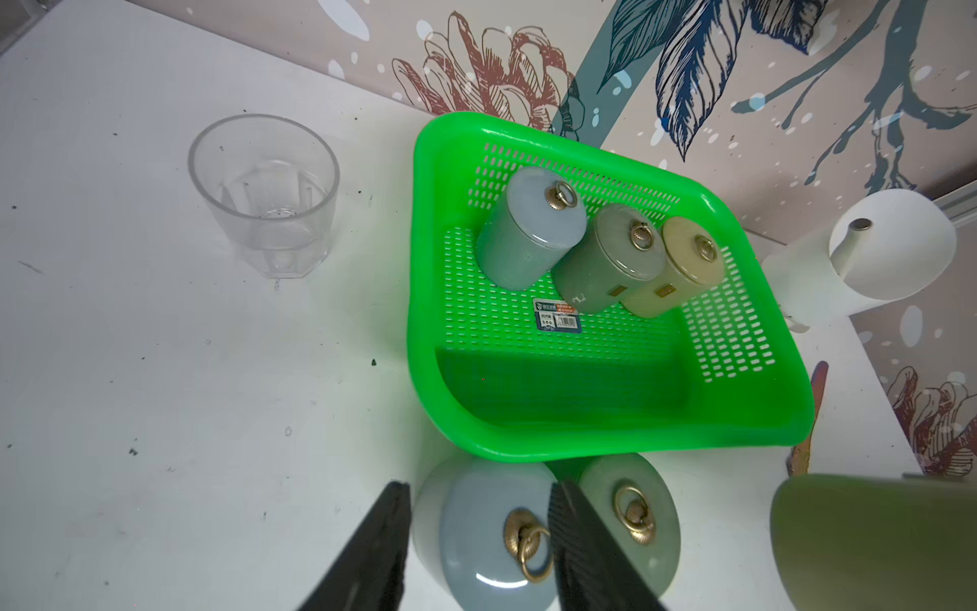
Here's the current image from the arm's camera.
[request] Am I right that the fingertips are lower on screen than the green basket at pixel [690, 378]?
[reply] yep
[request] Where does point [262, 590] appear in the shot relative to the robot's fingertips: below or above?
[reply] below
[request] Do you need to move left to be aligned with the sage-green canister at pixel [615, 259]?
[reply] nope
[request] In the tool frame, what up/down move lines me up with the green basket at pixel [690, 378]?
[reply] 16.1 cm down
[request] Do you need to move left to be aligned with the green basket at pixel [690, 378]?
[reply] nope
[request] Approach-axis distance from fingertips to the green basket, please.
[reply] 24.3 cm
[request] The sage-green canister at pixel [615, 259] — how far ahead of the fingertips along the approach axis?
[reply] 21.0 cm
